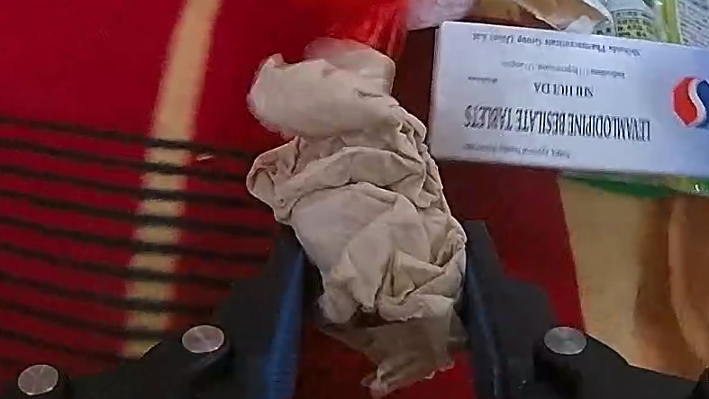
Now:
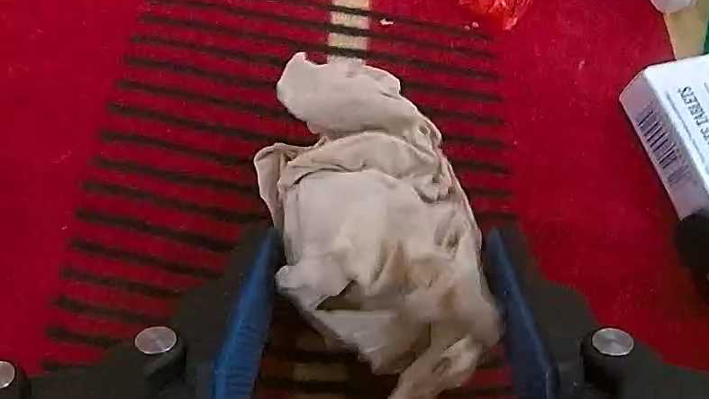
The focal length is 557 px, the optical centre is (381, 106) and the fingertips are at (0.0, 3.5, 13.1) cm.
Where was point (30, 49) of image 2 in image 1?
out of view
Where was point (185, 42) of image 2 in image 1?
[12, 191]
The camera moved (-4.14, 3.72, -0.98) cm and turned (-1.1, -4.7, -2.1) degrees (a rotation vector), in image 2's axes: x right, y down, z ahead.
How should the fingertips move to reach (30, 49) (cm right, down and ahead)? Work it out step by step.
In image 1: out of view, so can't triangulate
Estimated depth ≈ 14.2 cm
Right of the camera ≈ -10.5 cm
Down from the camera ≈ -1.7 cm
Offset = (right, down, depth) - fingertips = (-10.5, -1.7, 14.2) - (0.0, 3.5, 13.1) = (-10.5, -5.2, 1.1) cm
Would closing now pinch that exact spot? no
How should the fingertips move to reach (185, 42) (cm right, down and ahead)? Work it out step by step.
In image 1: (12, 191)
Lens distortion: too large to triangulate
Estimated depth ≈ 15.7 cm
Right of the camera ≈ -5.8 cm
Down from the camera ≈ -1.9 cm
Offset = (right, down, depth) - fingertips = (-5.8, -1.9, 15.7) - (0.0, 3.5, 13.1) = (-5.8, -5.4, 2.6) cm
Would closing now pinch that exact spot? no
